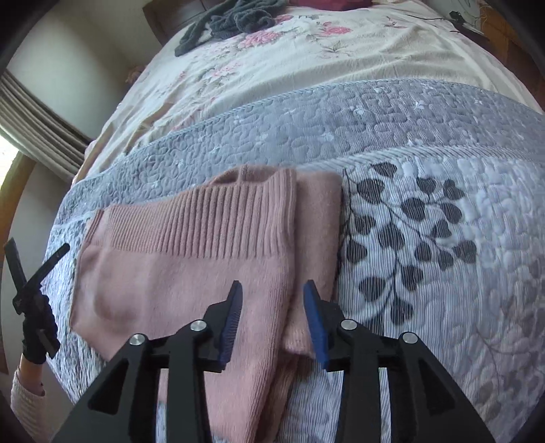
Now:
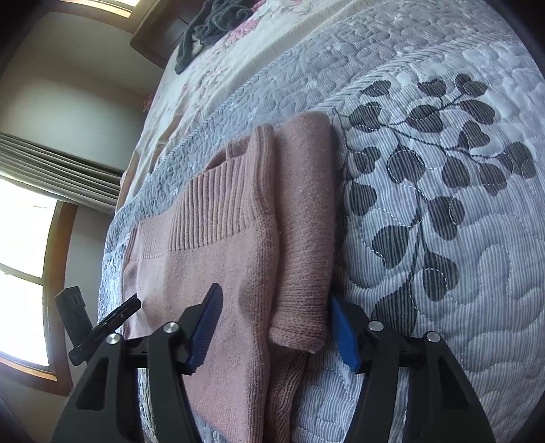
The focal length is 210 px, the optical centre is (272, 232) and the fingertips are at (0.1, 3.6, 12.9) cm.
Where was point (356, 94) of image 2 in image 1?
[367, 166]
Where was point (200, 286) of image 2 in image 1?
[199, 295]
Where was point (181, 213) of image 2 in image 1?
[178, 217]
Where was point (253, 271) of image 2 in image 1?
[274, 295]
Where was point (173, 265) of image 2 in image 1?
[163, 267]
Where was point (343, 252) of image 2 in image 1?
[336, 287]
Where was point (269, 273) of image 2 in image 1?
[287, 298]
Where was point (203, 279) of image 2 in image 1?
[204, 290]
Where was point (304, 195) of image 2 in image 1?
[320, 245]
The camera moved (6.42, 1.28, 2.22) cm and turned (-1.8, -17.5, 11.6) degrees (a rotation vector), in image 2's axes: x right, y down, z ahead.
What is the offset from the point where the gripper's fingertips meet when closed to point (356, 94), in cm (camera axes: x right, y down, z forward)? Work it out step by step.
In image 1: (367, 166)
Lens distortion: too large to triangulate
Depth by eye ≈ 12.6 cm
Right of the camera ≈ 6.5 cm
Down from the camera ≈ -10.6 cm
Offset = (right, down, depth) - fingertips = (6.5, -10.6, 12.6) - (0.1, 3.6, 12.9) = (6.4, -14.2, -0.3) cm
Would closing now pinch that exact spot? no
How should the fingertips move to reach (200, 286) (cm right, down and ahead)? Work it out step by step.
In image 1: (199, 295)
Lens distortion: small
Without the rotation = (199, 295) rotated by (1.8, 17.5, -11.6) degrees = (278, 291)
Shift in x = 278 - 200 = 78 px
Pixels from centre = 278 - 272 = 6 px
Depth = (focal length * move right - pixels from centre * move ahead) / shift = (210 * 6.42 - 6 * 2.22) / 78 = (1348.2 - 13.32) / 78 = 1334.88 / 78 = 17.1 cm
Right of the camera ≈ -6.4 cm
Down from the camera ≈ 4.7 cm
Offset = (right, down, depth) - fingertips = (-6.4, 4.7, 17.1) - (0.1, 3.6, 12.9) = (-6.5, 1.1, 4.2) cm
Would closing now pinch that exact spot? no
